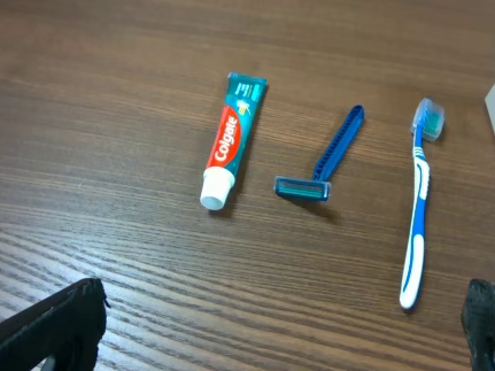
The blue toothbrush near (427,125) lies to the gripper's right.
In the gripper's forward direction, the gap from the tips to the blue razor near (312,191) measures 6.0 in.
Distance from the claw tips to the toothpaste tube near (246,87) is estimated at 9.8 in.
